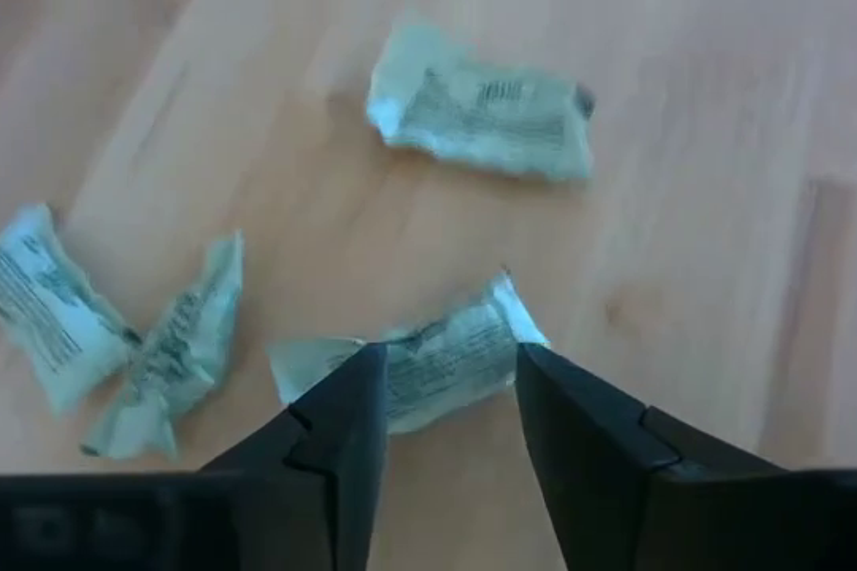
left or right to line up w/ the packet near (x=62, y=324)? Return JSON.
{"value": "left"}

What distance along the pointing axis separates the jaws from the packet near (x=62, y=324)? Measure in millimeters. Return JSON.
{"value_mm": 13}

